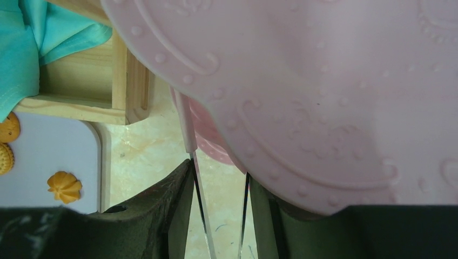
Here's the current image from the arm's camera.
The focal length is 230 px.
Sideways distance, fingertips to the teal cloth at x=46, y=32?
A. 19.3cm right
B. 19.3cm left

B

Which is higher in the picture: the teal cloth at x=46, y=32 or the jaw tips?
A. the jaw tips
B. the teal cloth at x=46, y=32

B

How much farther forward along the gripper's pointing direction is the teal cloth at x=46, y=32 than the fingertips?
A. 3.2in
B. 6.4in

B

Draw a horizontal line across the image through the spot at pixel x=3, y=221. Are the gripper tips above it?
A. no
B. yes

B

